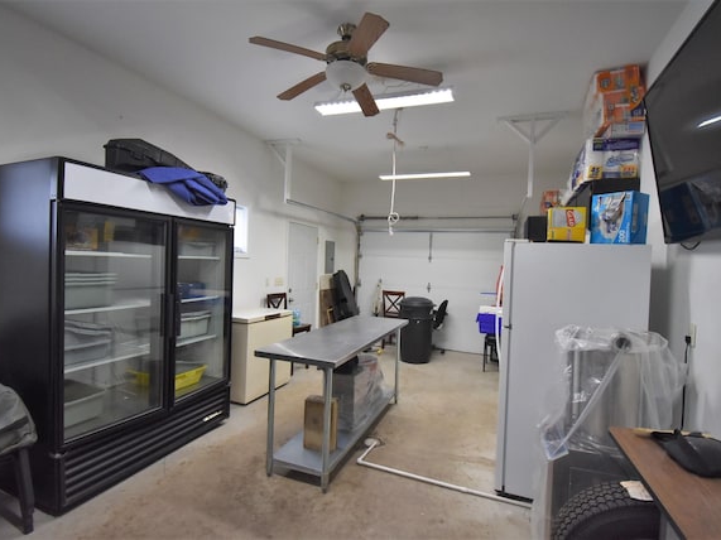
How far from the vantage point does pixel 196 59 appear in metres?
2.64

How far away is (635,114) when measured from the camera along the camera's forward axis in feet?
7.41

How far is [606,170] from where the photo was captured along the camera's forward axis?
7.65 feet

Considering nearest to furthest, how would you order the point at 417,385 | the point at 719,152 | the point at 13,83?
the point at 719,152
the point at 13,83
the point at 417,385

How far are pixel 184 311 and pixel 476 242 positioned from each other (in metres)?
4.40

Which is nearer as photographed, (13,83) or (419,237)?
(13,83)

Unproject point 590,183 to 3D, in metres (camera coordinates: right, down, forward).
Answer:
(1.55, -0.58, 2.37)

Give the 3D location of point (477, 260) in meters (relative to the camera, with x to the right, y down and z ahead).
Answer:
(1.92, -0.16, 5.76)

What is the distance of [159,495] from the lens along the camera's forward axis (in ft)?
7.01

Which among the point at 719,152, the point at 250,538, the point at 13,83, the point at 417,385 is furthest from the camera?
the point at 417,385

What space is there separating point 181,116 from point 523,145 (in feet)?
12.2

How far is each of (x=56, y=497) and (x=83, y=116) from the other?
240 centimetres

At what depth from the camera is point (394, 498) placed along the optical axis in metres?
2.16

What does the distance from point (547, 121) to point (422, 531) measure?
3.60 meters

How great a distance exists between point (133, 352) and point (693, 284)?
133 inches

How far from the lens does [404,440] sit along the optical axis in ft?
9.42

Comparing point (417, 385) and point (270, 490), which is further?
point (417, 385)

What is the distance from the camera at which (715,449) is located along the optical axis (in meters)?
1.07

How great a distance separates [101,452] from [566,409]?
259 cm

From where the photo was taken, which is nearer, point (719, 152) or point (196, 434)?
point (719, 152)

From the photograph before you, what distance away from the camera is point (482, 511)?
2.06 metres

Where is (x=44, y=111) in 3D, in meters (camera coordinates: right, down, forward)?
(-2.02, -1.02, 2.33)

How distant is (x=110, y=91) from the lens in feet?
8.86
